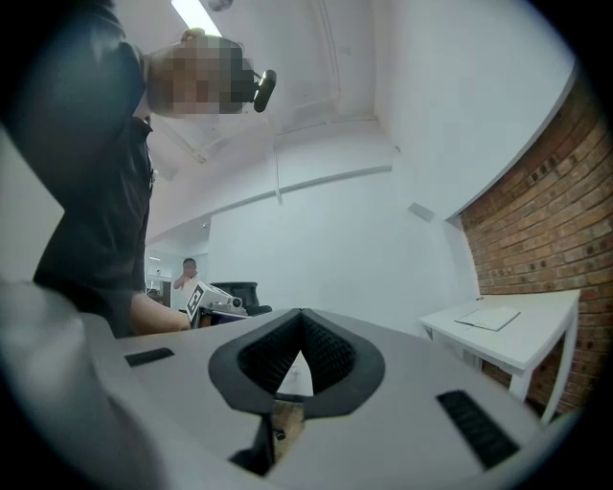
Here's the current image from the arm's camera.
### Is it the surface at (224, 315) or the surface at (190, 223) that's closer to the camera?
The surface at (224, 315)

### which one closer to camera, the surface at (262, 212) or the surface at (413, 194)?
The surface at (413, 194)

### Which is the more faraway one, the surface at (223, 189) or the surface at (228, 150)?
The surface at (228, 150)

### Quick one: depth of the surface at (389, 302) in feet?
Approximately 3.4 feet

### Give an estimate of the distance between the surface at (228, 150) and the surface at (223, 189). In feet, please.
Approximately 3.0 feet

